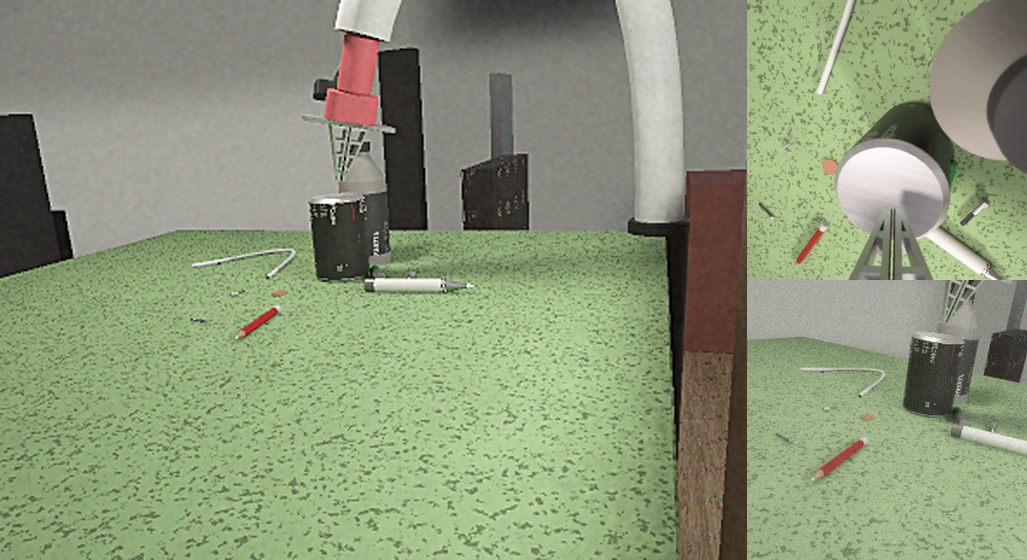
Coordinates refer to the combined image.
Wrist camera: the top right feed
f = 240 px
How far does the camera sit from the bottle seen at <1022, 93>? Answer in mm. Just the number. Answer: 53
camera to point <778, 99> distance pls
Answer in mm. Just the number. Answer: 272
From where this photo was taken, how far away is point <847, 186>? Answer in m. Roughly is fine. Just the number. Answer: 0.15
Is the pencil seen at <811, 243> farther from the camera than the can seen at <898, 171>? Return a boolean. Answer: True
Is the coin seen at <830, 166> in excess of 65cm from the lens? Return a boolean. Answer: False
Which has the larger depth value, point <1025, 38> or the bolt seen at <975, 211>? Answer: bolt seen at <975, 211>
